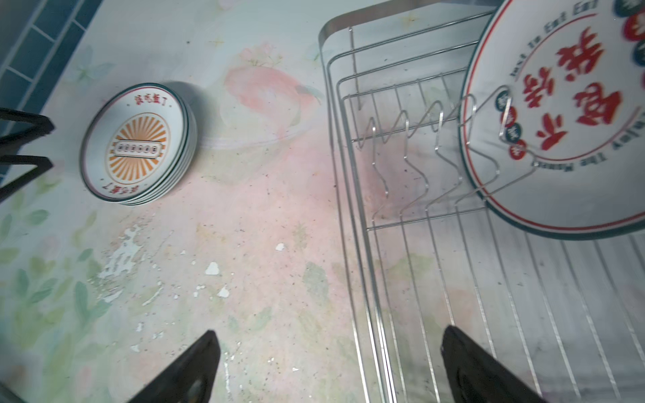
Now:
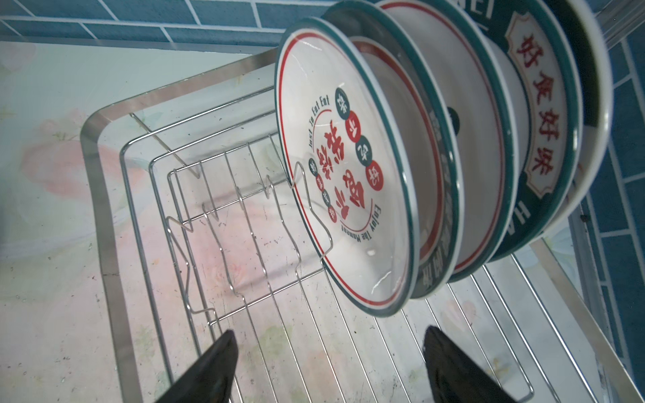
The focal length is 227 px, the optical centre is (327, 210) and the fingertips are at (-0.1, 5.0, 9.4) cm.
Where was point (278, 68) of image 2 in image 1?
out of view
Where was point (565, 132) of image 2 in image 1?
out of view
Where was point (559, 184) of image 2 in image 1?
out of view
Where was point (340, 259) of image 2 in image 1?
[517, 196]
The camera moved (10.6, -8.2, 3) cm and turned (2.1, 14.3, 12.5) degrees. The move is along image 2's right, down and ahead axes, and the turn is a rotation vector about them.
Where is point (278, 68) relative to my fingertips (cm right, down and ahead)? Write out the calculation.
Match in image 1: out of view, so can't triangulate
Depth by eye ~ 17.7 cm
Right of the camera ~ -3.9 cm
Down from the camera ~ -10.4 cm
From the fingertips = (right, down, depth) - fingertips = (-3.9, -10.4, 17.7) - (-0.1, 5.0, 9.4) = (-3.8, -15.4, 8.3) cm
Between the fingers? no
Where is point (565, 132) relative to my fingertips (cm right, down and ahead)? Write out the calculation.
Match in image 1: out of view, so can't triangulate
Depth by eye ~ 10.2 cm
Right of the camera ~ 10.7 cm
Down from the camera ~ -3.3 cm
From the fingertips = (right, down, depth) - fingertips = (10.7, -3.3, 10.2) - (-0.1, 5.0, 9.4) = (10.8, -8.3, 0.8) cm
Between the fingers? no
